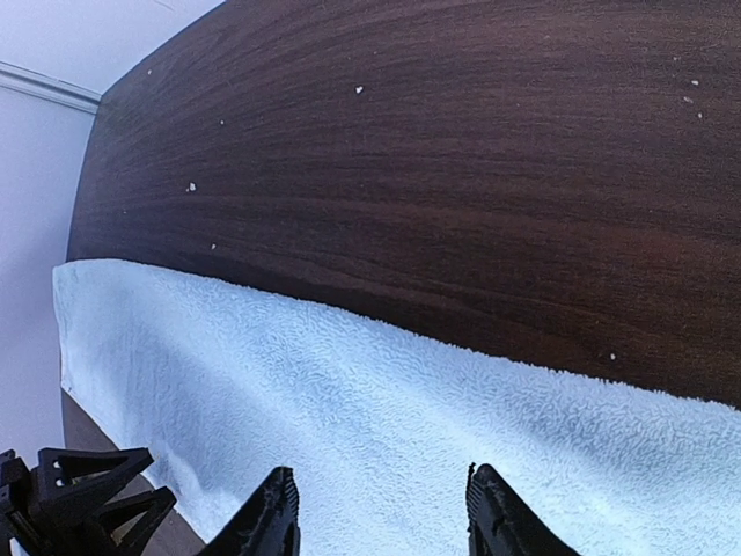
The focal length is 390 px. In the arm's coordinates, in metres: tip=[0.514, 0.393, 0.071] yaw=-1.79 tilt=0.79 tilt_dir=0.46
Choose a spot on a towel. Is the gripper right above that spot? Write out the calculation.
Towel: pixel (237, 381)
Going straight down, the gripper lands at: (449, 447)
Offset right in the picture: about -0.104 m
Offset up in the picture: about 0.020 m
Picture right, in the arm's axes = (cos(yaw), sin(yaw)) = (cos(-1.79), sin(-1.79)) = (-0.217, -0.976)
Picture up, in the arm's axes = (-sin(yaw), cos(yaw)) = (0.976, -0.217)
Move = offset right * picture right + offset up * picture up = -0.104 * (-0.217, -0.976) + 0.020 * (0.976, -0.217) = (0.042, 0.097) m
Target = tip + move = (0.514, 0.393) + (0.042, 0.097) = (0.556, 0.490) m
Length of the move = sqrt(0.042^2 + 0.097^2) = 0.106 m
Lined up (within 0.02 m)? 0.106 >= 0.02, so no
